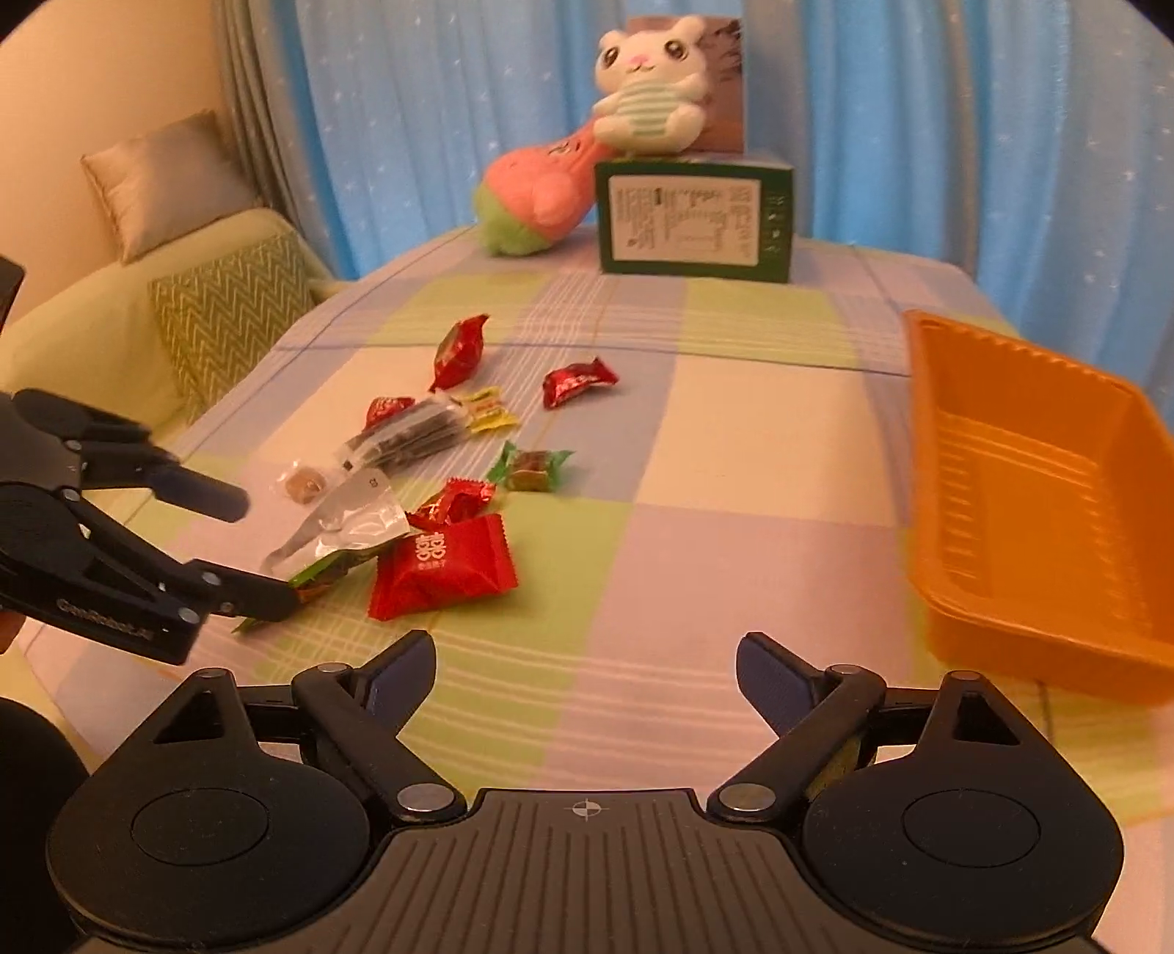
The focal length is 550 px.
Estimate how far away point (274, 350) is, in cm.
51.3
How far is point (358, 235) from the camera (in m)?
1.258
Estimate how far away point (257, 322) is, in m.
1.066
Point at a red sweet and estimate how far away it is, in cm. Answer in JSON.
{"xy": [458, 356], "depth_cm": 38.3}
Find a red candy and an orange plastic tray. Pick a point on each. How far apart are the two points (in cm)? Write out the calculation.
Red candy: at (462, 561), depth ≈ 24.2 cm
Orange plastic tray: at (1041, 568), depth ≈ 22.8 cm
Difference in the image plane ≈ 31.0 cm
Depth difference = 24.2 - 22.8 = 1.4 cm
Distance = √(difference in the image plane² + depth difference²) = √(31.0² + 1.4²) = 31.0 cm
